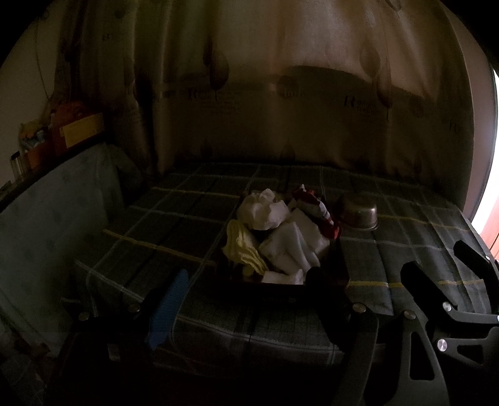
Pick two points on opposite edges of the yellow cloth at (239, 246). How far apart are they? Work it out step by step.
Real size ≈ 8.5 cm
Edges: (226, 230), (263, 274)
Apparent size = sqrt((263 - 226)^2 + (274 - 230)^2) = 57 px
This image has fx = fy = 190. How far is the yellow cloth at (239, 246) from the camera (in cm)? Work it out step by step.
Depth = focal length * real size / apparent size = 190 * 8.5 / 57 = 28.3 cm
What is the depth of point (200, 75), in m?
0.514
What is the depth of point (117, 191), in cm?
77.7
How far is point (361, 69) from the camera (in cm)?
40.6
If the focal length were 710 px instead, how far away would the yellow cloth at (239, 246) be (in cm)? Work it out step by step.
Depth = focal length * real size / apparent size = 710 * 8.5 / 57 = 105.9 cm
